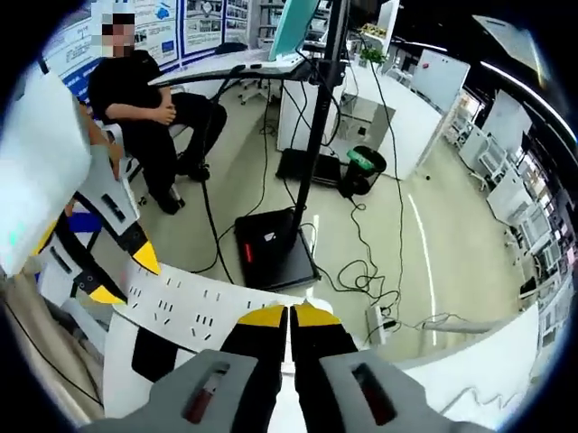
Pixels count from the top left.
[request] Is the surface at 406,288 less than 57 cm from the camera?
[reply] no
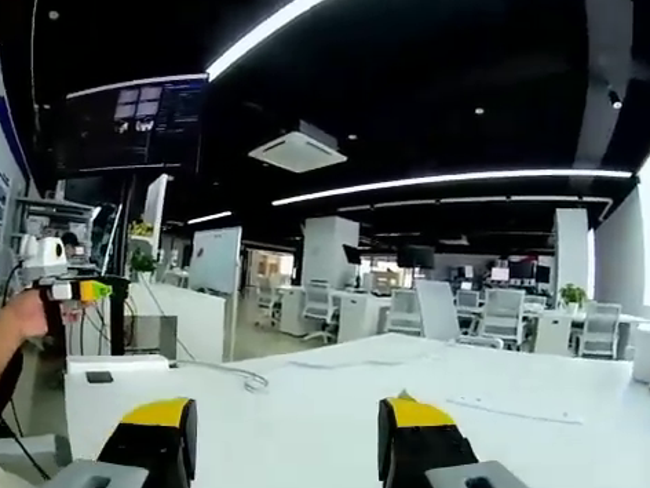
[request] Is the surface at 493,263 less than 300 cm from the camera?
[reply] no
